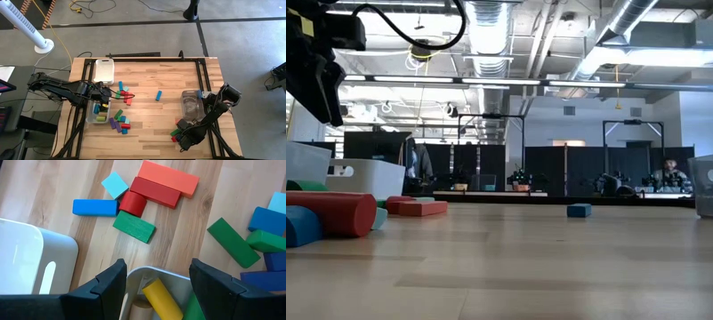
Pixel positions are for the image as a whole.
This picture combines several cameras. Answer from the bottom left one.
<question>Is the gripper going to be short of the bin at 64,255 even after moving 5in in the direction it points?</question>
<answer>nope</answer>
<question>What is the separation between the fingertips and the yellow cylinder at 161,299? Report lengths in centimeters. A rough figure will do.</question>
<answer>10cm</answer>
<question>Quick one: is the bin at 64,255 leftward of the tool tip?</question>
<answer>yep</answer>
